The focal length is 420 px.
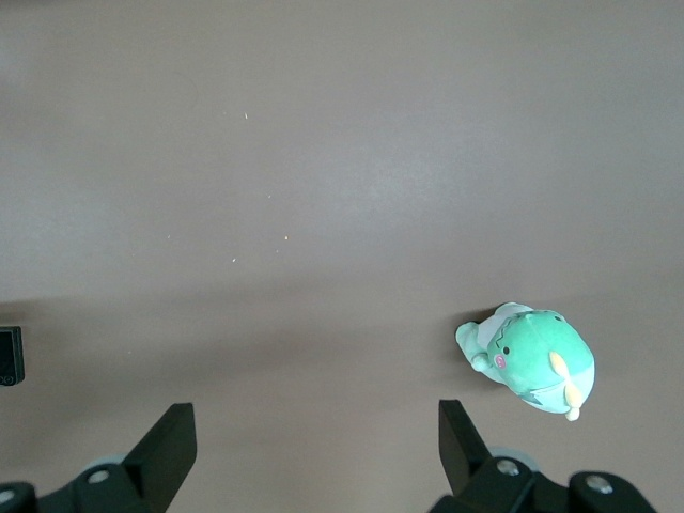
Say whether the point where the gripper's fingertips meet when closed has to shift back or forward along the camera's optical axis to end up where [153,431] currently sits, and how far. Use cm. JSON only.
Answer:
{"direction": "back", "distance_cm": 3.1}

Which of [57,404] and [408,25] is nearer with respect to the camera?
[408,25]

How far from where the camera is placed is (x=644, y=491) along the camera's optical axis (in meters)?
0.624

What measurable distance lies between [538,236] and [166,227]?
0.531 metres

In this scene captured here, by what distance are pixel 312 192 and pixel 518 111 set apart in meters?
0.311

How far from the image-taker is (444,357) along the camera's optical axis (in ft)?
1.988

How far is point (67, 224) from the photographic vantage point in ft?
1.911

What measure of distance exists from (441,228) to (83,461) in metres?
0.631

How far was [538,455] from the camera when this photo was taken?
0.619 meters

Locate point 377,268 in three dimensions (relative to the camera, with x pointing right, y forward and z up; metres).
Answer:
(0.048, 0.595, -0.015)

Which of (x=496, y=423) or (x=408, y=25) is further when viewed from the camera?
(x=496, y=423)

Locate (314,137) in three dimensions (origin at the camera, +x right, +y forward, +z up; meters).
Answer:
(-0.042, 0.577, 0.169)

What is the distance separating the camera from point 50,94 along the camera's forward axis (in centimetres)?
56.6

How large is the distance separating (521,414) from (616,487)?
1.929 feet

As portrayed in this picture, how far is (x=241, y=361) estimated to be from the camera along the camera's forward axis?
0.603 m

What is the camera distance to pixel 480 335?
21.15 inches

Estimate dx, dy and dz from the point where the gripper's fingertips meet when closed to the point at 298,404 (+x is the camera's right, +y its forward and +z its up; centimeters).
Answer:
(-5.7, 44.5, -15.6)

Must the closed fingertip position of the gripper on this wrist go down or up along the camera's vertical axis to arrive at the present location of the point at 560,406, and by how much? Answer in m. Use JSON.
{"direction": "down", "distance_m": 0.096}

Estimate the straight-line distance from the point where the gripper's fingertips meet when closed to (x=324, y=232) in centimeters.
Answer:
43.7

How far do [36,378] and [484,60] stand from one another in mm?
789

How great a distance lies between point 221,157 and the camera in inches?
22.73

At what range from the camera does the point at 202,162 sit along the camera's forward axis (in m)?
0.578

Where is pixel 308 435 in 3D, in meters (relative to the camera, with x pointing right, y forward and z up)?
(-0.054, 0.613, -0.264)

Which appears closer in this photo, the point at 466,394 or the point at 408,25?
the point at 408,25

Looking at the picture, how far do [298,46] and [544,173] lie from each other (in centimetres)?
38.7
